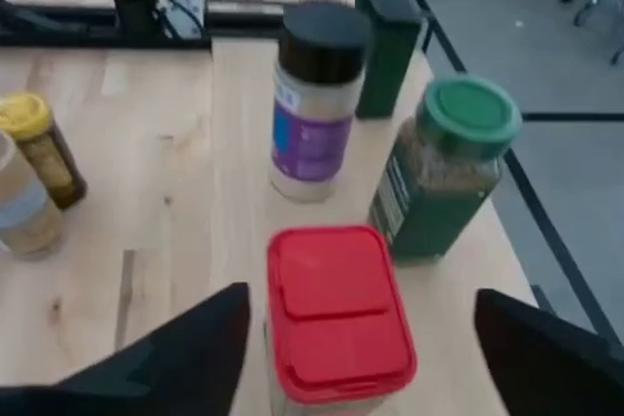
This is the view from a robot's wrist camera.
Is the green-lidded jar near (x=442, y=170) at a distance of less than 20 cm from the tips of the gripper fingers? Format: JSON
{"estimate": true}
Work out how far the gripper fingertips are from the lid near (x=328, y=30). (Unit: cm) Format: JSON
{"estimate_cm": 14.0}
